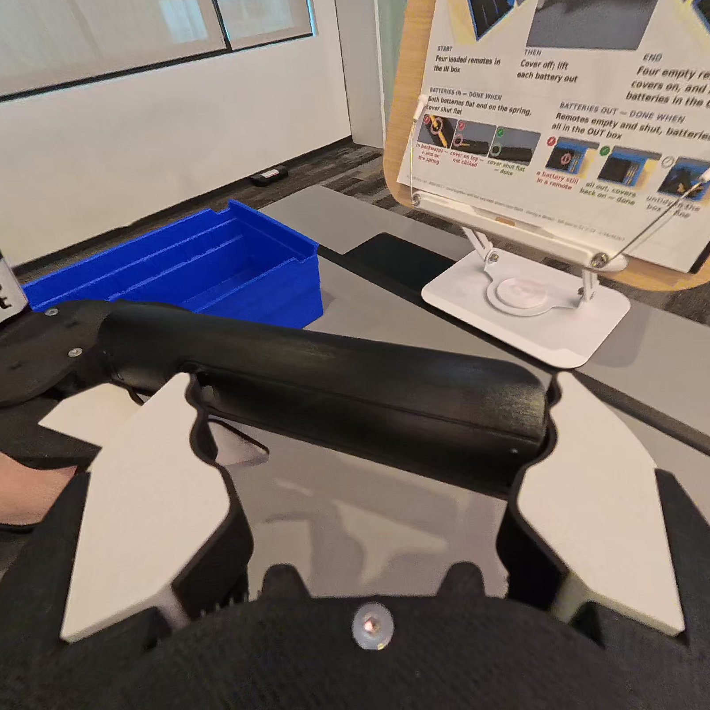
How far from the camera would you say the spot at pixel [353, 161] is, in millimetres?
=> approx. 3112 millimetres
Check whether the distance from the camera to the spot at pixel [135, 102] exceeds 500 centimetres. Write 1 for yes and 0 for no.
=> 0
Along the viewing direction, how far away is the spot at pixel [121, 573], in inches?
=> approx. 2.4 inches
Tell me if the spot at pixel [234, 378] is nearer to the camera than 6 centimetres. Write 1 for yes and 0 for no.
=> 0
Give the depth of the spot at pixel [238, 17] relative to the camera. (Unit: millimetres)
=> approx. 2562 millimetres
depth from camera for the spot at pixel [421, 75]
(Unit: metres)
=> approx. 0.363 metres
